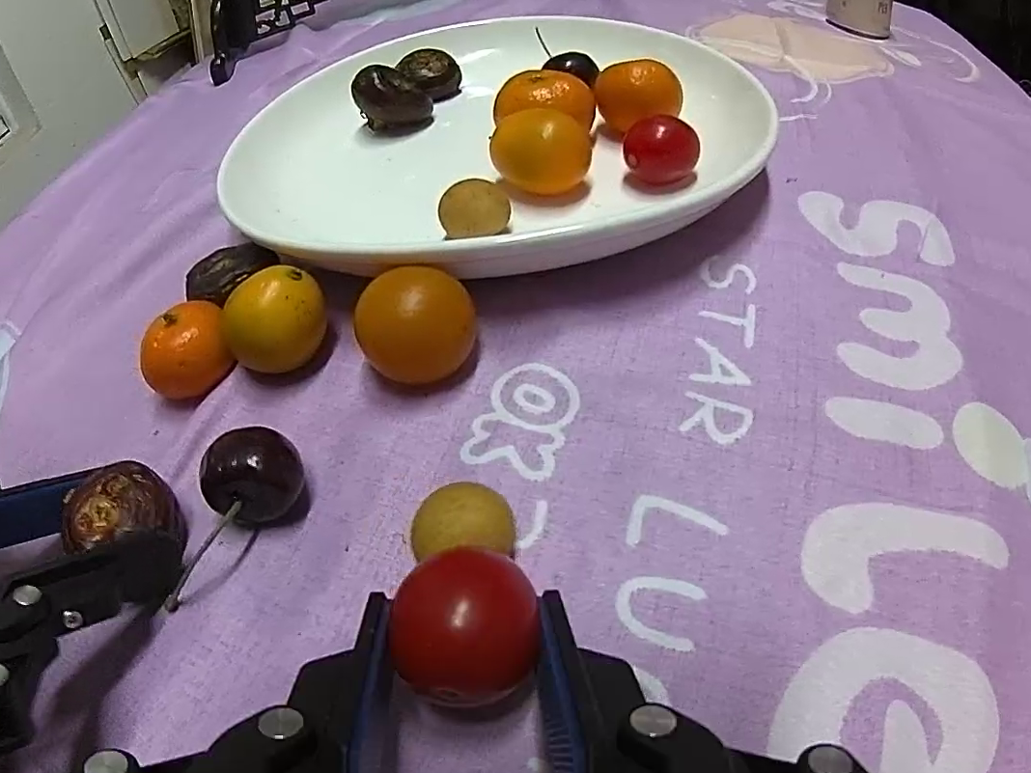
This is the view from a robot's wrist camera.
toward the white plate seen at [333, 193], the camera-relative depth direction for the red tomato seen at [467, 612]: farther
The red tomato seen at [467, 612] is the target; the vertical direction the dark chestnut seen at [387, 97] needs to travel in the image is down.
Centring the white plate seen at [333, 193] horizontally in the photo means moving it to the right.
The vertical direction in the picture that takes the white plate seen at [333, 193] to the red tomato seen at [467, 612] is down.
